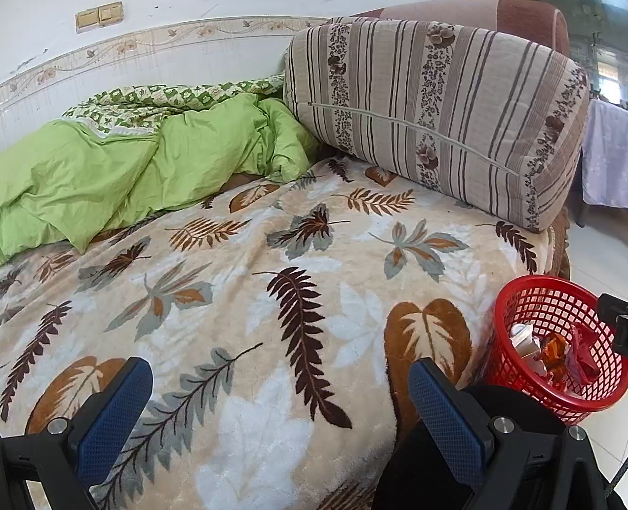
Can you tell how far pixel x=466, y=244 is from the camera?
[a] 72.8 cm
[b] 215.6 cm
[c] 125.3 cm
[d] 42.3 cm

[d] 42.3 cm

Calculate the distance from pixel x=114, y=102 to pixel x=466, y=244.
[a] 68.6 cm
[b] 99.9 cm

[b] 99.9 cm

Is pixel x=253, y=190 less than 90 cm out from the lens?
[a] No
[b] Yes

[b] Yes

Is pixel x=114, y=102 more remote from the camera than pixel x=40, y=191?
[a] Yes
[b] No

[a] Yes

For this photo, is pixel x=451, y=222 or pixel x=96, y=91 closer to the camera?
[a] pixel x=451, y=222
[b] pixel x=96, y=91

[a] pixel x=451, y=222

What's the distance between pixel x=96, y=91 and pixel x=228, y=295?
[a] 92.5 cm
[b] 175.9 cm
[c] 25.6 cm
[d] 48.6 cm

[a] 92.5 cm

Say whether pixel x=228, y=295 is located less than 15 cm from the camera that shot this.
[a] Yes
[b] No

[b] No

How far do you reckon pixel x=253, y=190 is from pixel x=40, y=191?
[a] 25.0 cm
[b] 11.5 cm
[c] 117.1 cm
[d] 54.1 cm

[d] 54.1 cm

